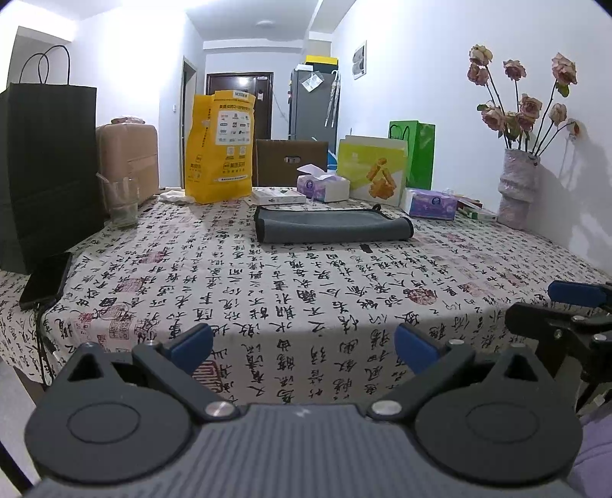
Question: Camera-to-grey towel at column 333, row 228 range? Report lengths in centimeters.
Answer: About 49.8 centimetres.

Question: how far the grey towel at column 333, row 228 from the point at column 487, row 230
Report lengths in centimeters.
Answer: About 47.9 centimetres.

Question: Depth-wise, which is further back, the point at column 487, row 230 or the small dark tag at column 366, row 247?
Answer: The point at column 487, row 230.

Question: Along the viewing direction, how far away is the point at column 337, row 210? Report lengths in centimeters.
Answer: About 67.8 centimetres.

